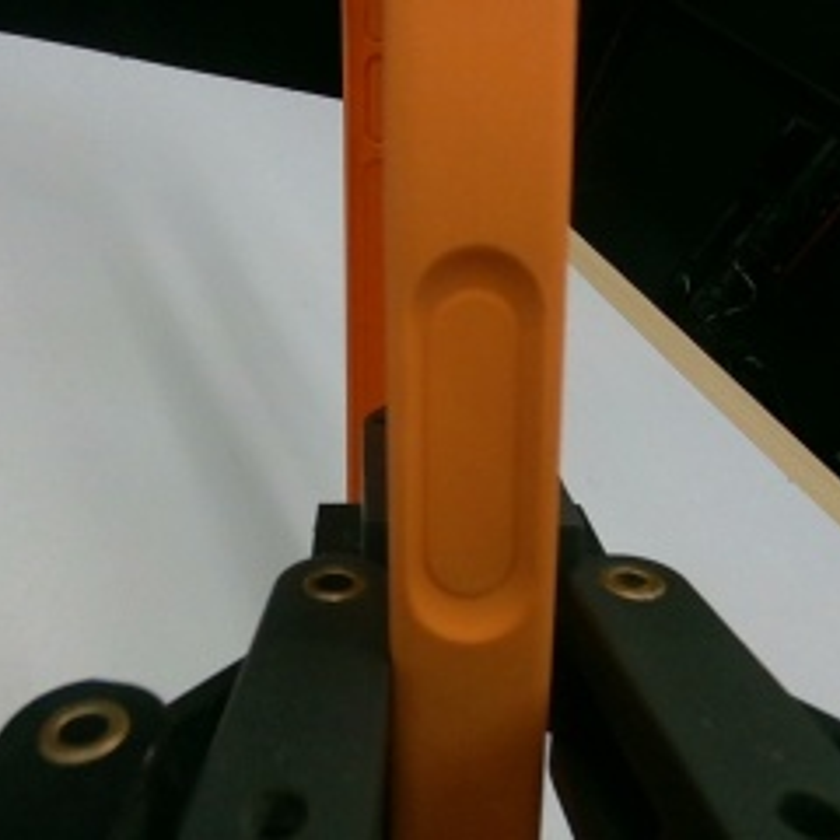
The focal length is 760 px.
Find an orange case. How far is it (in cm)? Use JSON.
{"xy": [477, 64], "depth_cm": 5.1}
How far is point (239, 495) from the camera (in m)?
0.254
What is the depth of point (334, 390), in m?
0.314
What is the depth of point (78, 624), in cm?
20.0
